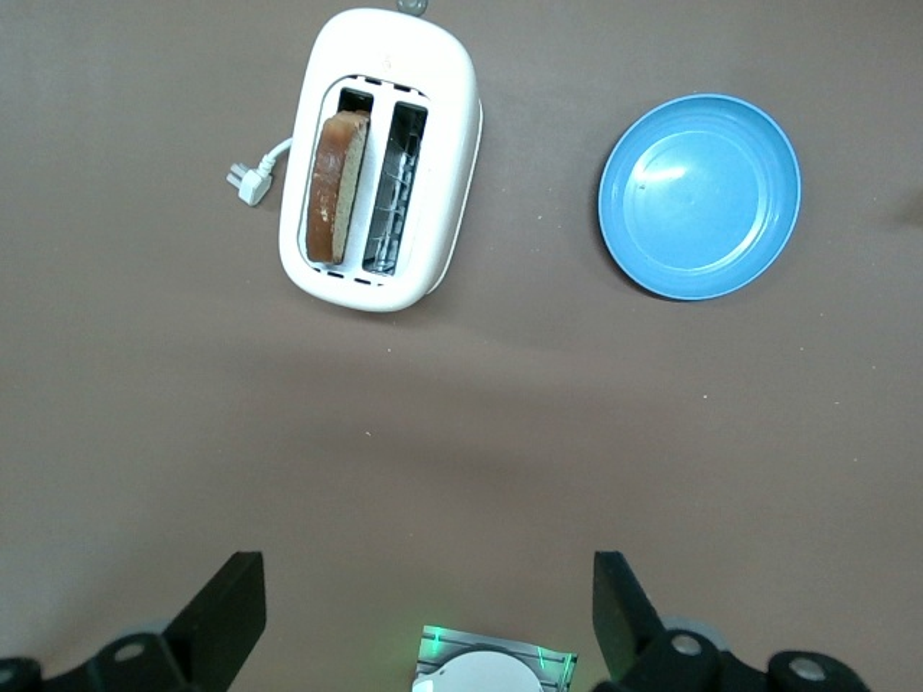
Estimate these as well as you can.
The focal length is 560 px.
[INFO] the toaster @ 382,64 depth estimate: 40.3 centimeters
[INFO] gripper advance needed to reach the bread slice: 21.7 centimeters
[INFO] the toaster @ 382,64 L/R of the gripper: left
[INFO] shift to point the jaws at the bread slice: left: 7.4 centimeters / up: 16.9 centimeters
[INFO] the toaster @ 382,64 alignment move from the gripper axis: left: 5.1 centimeters / up: 24.9 centimeters
